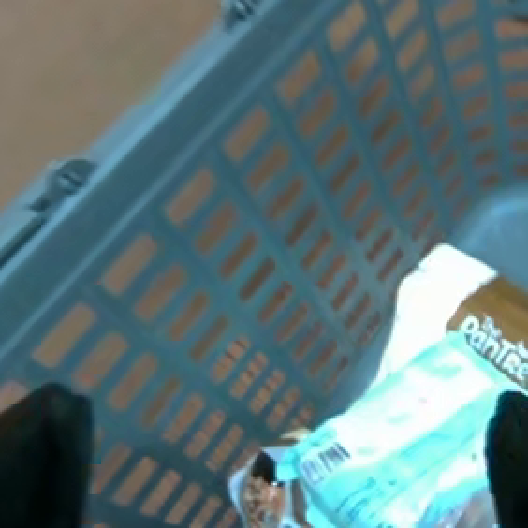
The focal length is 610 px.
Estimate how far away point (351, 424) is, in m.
0.323
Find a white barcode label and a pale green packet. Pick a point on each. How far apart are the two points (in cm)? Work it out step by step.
White barcode label: at (324, 461), depth ~ 31.1 cm
Pale green packet: at (386, 467), depth ~ 29.8 cm
Gap in the image plane ~ 3.0 cm
Depth gap = 31.1 - 29.8 = 1.3 cm
Straight-line distance = sqrt(gap in the image plane**2 + depth gap**2) = sqrt(3.0**2 + 1.3**2) = 3.3 cm
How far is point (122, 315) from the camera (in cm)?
25.0
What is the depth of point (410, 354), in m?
0.365
